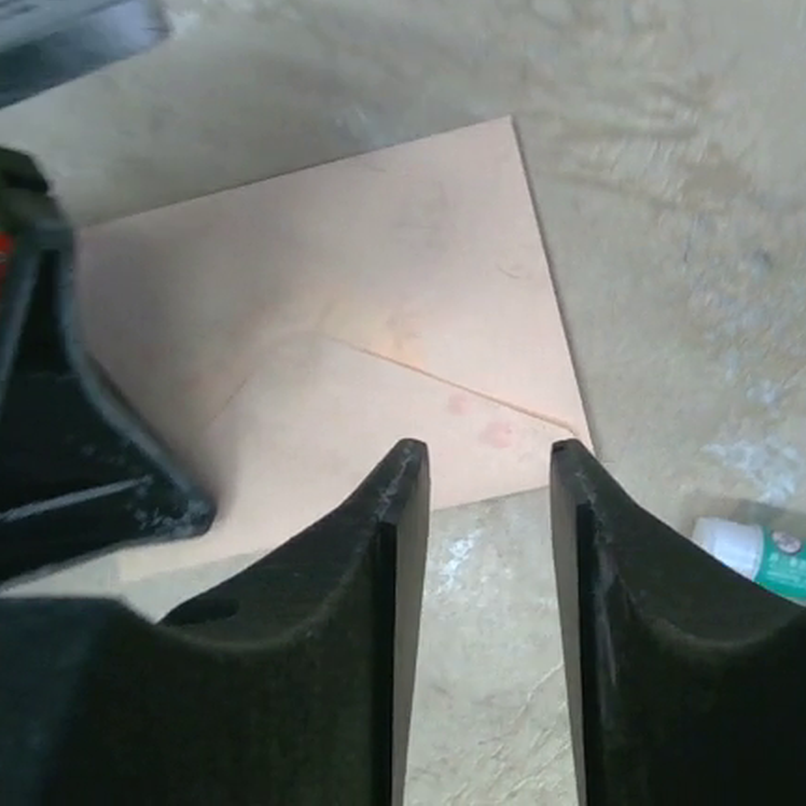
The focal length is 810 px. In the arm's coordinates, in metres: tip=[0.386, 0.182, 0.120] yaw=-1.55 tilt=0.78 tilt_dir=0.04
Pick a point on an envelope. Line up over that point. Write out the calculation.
Envelope: pixel (420, 303)
Spot straight below the gripper: (499, 441)
Error right in the image ≈ -0.024 m
Error up in the image ≈ 0.044 m
Image right, in the arm's axes = (cos(yaw), sin(yaw)) = (cos(-1.55), sin(-1.55)) = (0.021, -1.000)
Image up, in the arm's axes = (-sin(yaw), cos(yaw)) = (1.000, 0.021)
Move = error right · image right + error up · image up = -0.024 · (0.021, -1.000) + 0.044 · (1.000, 0.021) = (0.043, 0.025) m
Target = tip + move = (0.386, 0.182) + (0.043, 0.025) = (0.429, 0.207) m
Distance to move = √(0.043² + 0.025²) = 0.050 m
Lined up to begin with (within 0.02 m)? 0.050 ≥ 0.02, so no
